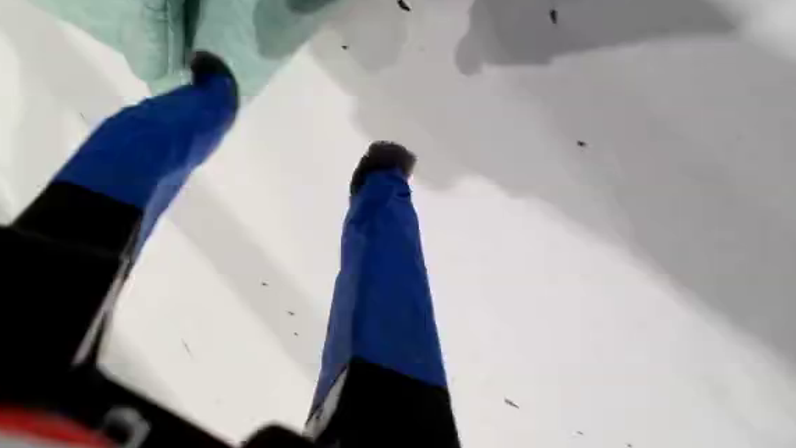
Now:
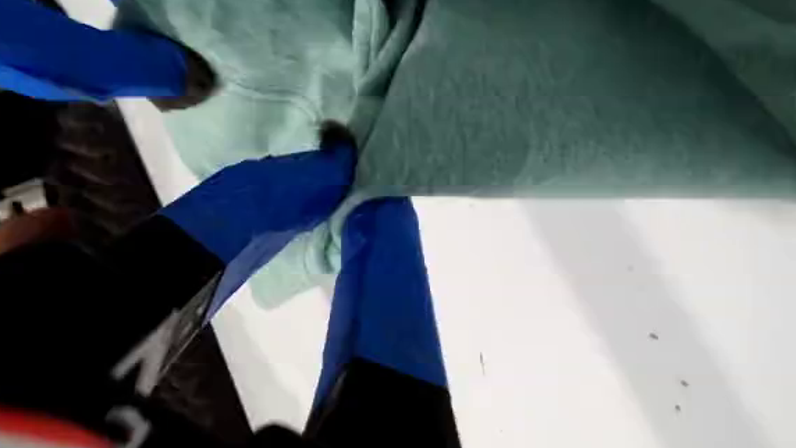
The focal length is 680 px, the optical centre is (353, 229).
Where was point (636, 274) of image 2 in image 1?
[220, 222]
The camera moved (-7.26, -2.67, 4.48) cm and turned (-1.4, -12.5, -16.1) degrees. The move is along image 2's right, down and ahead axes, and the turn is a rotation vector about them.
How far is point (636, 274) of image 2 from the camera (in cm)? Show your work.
In image 1: (220, 222)
Lens distortion: small
Without the rotation = (220, 222) rotated by (1.4, 12.5, 16.1) degrees = (377, 190)
Shift in x = 377 - 636 = -259 px
Pixels from centre = 377 - 353 = 24 px
Depth = (focal length * move right - pixels from centre * move ahead) / shift = (680 * (-7.26) - 24 * 4.48) / (-259) = (-4936.8 - 107.52) / (-259) = -5044.32 / (-259) = 19.5 cm
